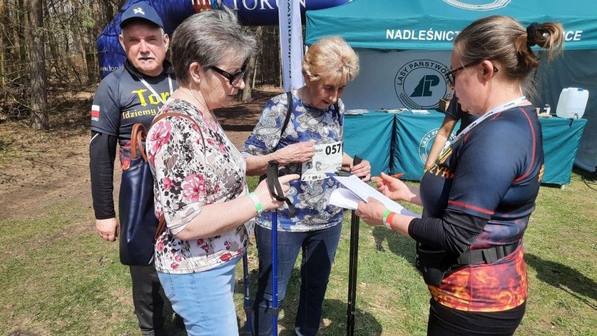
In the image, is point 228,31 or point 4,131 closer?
point 228,31

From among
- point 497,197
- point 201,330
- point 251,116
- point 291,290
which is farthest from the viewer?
point 251,116

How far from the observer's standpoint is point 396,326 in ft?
9.42

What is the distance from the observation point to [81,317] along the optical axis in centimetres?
288

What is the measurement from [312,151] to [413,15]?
442 cm

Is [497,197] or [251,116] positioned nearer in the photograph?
[497,197]

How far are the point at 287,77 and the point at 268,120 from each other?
262cm

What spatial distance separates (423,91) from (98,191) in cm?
695

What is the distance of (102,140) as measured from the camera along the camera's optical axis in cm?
208

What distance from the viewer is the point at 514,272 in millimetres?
1316

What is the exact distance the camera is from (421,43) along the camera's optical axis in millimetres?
5566

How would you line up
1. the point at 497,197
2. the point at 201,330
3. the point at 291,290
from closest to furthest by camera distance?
the point at 497,197 → the point at 201,330 → the point at 291,290

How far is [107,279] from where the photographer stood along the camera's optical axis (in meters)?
3.39

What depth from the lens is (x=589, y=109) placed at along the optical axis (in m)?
7.17

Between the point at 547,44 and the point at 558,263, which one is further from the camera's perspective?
the point at 558,263

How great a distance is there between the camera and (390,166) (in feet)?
20.8

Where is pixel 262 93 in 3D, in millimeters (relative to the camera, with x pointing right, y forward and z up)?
(-1961, 20609, 4109)

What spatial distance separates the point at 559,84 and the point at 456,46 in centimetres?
819

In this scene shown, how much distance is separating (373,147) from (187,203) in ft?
16.9

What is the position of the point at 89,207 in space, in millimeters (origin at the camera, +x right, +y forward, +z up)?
(-2880, 5172, -543)

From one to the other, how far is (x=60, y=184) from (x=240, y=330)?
202 inches

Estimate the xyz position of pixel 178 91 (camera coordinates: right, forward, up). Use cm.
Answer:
(-44, 137, 28)

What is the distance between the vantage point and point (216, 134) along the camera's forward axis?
1.35m
